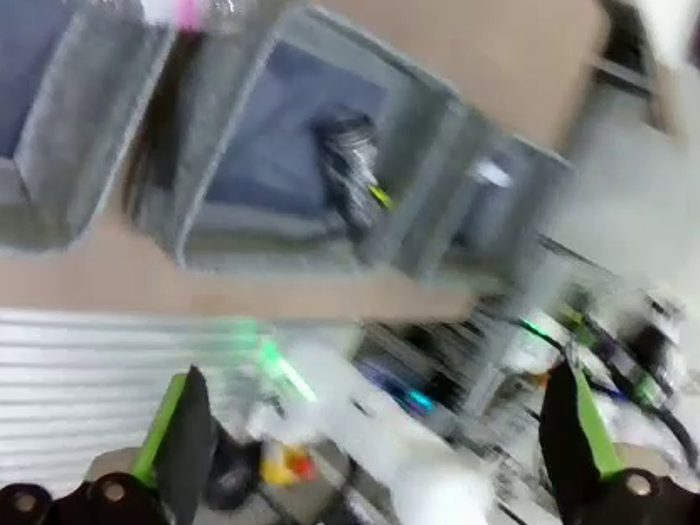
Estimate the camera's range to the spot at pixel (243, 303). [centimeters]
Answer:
Approximately 65.3 centimeters
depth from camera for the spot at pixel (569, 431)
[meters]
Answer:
Approximately 0.122 meters
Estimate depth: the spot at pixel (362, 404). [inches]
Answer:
Approximately 36.5 inches
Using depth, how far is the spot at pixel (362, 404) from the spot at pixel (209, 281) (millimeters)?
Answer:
Approximately 416 millimeters
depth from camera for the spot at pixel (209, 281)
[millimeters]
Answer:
Approximately 600 millimeters
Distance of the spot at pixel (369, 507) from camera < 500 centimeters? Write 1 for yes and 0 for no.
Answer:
1
